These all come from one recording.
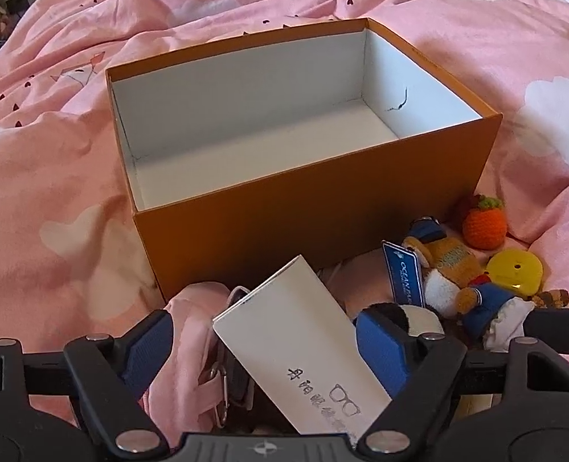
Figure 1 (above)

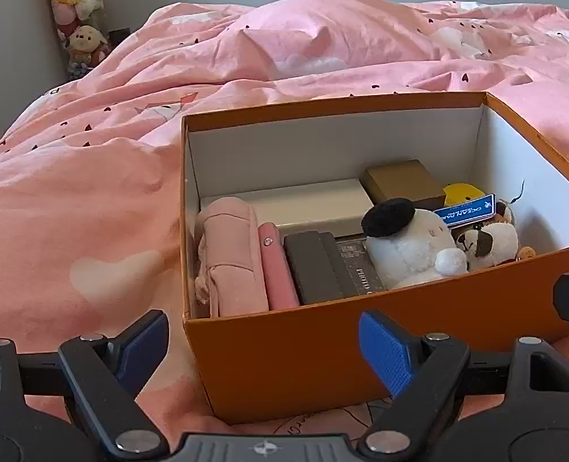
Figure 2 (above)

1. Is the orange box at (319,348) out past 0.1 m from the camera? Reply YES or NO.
YES
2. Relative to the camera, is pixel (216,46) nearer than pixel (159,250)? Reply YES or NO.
NO
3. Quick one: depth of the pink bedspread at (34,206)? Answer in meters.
0.261 m
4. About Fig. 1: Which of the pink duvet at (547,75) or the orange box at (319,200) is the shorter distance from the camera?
the orange box
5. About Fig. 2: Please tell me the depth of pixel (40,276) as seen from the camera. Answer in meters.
0.216 m
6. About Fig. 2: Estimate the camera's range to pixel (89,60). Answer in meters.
1.820 m
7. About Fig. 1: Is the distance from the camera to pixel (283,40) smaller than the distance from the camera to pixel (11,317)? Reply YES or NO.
NO
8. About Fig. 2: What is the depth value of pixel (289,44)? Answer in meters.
0.686 m
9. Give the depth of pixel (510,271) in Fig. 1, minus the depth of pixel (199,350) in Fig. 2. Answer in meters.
0.135 m
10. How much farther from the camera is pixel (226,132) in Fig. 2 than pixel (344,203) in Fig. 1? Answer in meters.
0.052 m
